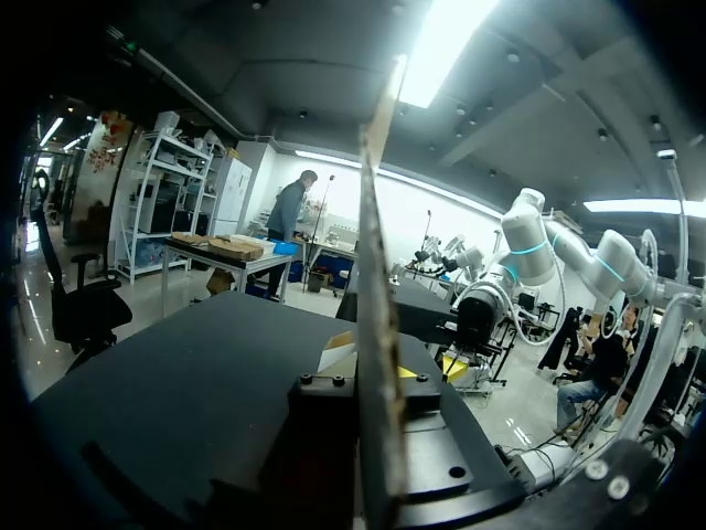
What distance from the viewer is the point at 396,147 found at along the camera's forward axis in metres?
4.133

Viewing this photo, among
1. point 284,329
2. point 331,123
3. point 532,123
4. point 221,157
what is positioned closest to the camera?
point 284,329

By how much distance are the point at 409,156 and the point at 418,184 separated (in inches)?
28.52

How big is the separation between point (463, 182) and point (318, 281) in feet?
11.731

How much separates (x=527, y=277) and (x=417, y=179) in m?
4.539

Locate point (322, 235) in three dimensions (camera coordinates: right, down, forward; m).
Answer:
(-0.830, -0.772, 4.685)

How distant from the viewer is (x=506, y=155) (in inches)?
122.50

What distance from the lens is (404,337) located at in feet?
2.448

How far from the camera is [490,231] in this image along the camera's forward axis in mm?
4967

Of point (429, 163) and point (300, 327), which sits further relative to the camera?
point (429, 163)

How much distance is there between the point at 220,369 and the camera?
0.332 meters

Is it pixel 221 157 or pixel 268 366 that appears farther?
pixel 221 157

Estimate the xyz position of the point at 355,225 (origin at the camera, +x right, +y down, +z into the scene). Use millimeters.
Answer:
(-150, -982, 4735)

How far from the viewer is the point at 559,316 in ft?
12.025

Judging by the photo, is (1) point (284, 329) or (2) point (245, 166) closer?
(1) point (284, 329)

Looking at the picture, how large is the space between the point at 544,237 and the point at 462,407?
1.357ft

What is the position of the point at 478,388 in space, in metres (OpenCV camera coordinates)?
(0.965, 0.963, 1.601)

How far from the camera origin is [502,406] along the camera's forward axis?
1.519 meters

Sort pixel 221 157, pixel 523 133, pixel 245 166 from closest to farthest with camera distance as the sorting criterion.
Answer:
pixel 523 133, pixel 221 157, pixel 245 166

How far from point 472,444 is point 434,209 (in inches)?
199.28

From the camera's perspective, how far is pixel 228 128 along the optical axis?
3233 millimetres

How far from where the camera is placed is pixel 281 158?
446.8 cm

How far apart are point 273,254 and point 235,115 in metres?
3.483
